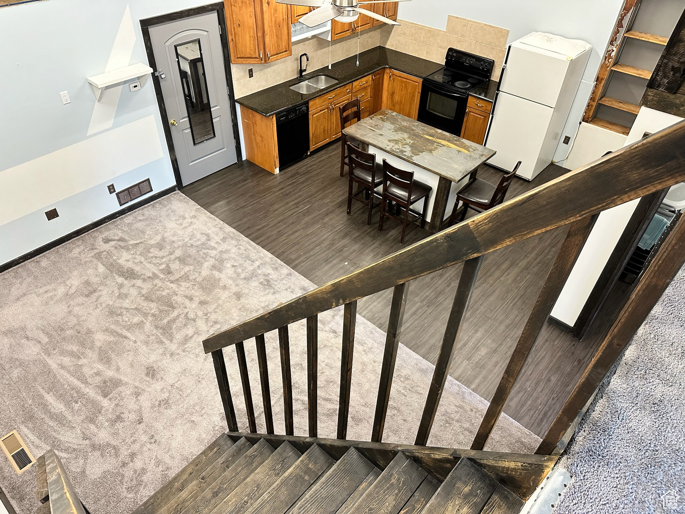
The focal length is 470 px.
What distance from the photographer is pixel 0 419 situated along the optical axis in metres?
3.64

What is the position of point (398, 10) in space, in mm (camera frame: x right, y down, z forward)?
(838, -3708, 7117)

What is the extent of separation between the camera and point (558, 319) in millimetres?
4332

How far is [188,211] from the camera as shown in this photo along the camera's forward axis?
5.70 metres

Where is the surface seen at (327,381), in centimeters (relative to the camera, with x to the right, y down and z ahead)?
(-13, 104, 395)

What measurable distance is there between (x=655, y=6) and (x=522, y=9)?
1.44 m

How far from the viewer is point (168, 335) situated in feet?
14.0

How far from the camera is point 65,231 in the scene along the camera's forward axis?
5133mm

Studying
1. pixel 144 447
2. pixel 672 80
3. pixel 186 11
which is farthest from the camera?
pixel 186 11

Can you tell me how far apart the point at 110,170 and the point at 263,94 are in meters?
2.20

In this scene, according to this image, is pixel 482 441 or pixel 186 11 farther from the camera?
pixel 186 11

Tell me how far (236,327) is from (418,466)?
1038 mm

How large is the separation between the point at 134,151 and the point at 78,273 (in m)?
1.48

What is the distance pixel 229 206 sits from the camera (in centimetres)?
582

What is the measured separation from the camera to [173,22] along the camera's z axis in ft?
16.4

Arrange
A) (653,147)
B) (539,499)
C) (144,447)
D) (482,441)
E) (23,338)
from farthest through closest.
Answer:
1. (23,338)
2. (144,447)
3. (482,441)
4. (539,499)
5. (653,147)

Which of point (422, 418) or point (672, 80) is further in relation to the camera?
point (672, 80)

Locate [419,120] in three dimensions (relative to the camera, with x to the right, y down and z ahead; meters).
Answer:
(1.14, -2.02, 7.00)

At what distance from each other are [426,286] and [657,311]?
12.3 ft

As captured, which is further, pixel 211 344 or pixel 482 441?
pixel 211 344

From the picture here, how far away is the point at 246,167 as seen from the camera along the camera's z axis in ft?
21.4

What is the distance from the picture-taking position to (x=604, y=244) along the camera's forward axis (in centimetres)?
380

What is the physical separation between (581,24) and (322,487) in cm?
601
